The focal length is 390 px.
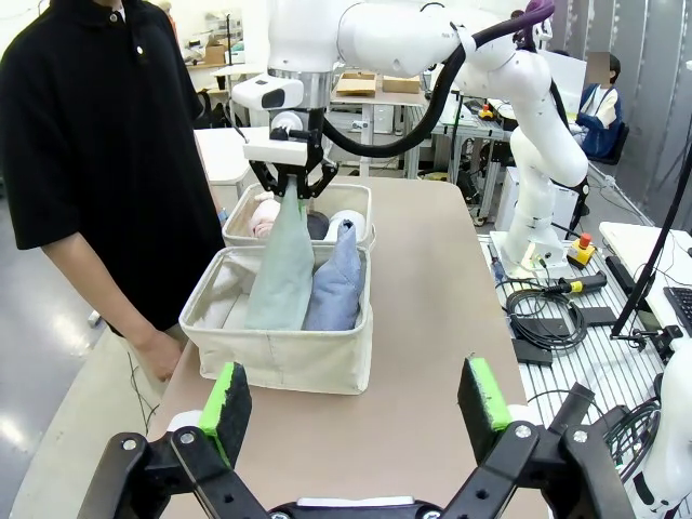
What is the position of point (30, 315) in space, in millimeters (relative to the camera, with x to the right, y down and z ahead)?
(-1994, 324, 1906)

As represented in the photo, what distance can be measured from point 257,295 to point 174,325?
355 mm

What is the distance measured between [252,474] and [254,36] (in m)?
3.844

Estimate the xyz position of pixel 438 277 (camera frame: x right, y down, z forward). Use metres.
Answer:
(0.203, 0.028, 0.832)

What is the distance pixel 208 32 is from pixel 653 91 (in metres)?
4.664

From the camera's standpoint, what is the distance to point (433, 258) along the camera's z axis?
884 mm

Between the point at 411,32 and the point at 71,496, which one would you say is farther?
the point at 71,496

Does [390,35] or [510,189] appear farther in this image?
[510,189]

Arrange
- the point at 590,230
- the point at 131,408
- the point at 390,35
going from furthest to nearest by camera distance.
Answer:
1. the point at 590,230
2. the point at 131,408
3. the point at 390,35

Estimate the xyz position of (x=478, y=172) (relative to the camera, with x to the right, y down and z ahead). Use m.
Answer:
(1.052, -0.722, 2.905)

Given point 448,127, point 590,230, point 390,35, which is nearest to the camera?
point 390,35

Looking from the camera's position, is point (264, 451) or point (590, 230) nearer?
point (264, 451)

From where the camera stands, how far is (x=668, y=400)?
37.6 cm

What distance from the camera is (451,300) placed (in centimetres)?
77.1

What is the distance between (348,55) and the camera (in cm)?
44.1

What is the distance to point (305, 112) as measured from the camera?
0.463m

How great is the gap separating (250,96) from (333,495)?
51.8 centimetres

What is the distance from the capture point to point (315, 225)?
0.837 metres

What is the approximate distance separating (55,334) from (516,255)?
2329 mm

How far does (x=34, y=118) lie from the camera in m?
0.408

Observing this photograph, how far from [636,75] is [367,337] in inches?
157.15

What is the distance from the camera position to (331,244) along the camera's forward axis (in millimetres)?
697

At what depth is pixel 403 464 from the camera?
1.631ft
